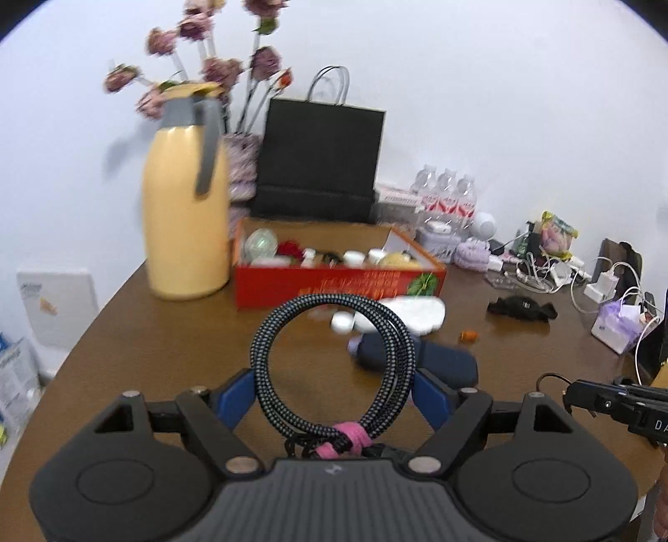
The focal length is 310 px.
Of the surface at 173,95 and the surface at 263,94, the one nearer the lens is the surface at 173,95.
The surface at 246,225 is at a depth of 23 inches.
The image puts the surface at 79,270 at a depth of 29 inches.
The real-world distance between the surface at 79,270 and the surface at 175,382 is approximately 32 inches.
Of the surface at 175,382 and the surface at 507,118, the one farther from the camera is the surface at 507,118.
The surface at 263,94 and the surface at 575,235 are 43 inches apart.
